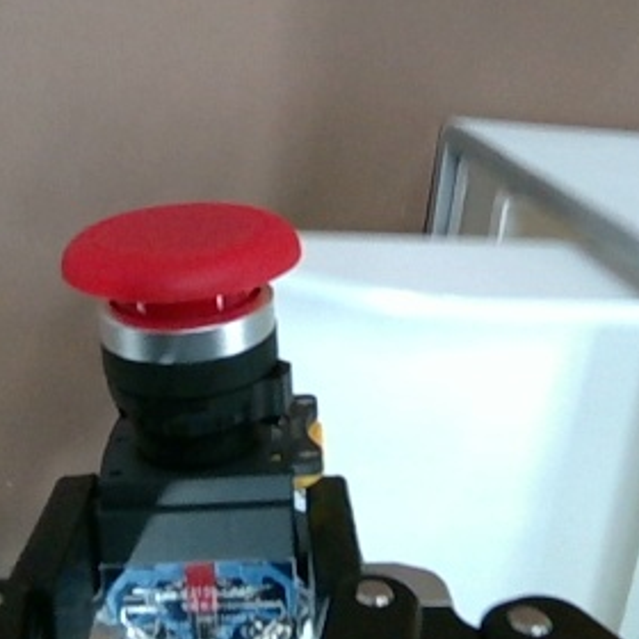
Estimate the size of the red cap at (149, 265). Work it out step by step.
True size ≈ 3.7 cm
Edge pixels: (62, 265), (293, 265)
Size in pixels = 293 - 62 = 231 px
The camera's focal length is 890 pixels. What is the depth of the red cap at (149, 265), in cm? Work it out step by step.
Distance from the camera = focal length * true size / size in pixels = 890 * 3.7 / 231 = 14.3 cm
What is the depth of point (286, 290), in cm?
25.2
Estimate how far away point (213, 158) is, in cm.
43.1
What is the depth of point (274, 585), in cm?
14.5
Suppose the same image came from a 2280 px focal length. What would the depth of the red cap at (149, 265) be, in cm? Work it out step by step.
Distance from the camera = focal length * true size / size in pixels = 2280 * 3.7 / 231 = 36.5 cm
